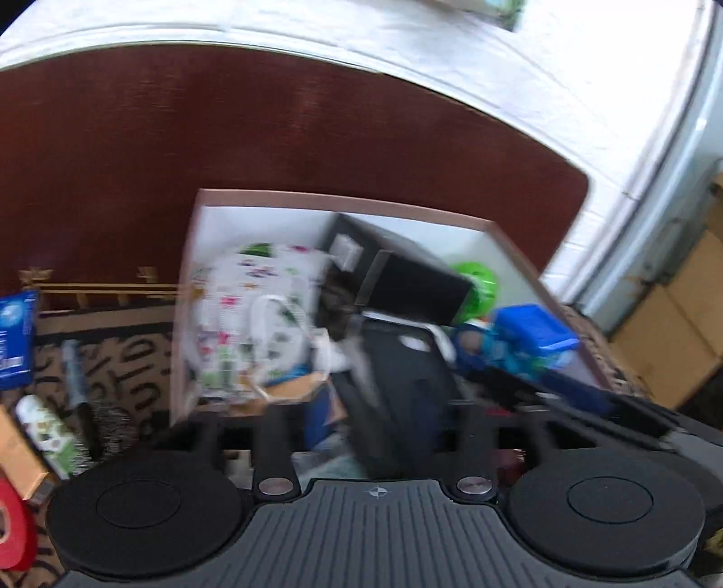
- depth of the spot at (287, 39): 0.20 m
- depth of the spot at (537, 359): 0.21 m
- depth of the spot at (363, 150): 0.27 m
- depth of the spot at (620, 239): 0.61 m
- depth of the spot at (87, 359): 0.21 m
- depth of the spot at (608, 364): 0.46 m
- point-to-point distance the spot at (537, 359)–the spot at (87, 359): 0.36 m
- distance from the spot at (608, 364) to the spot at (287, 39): 0.61 m
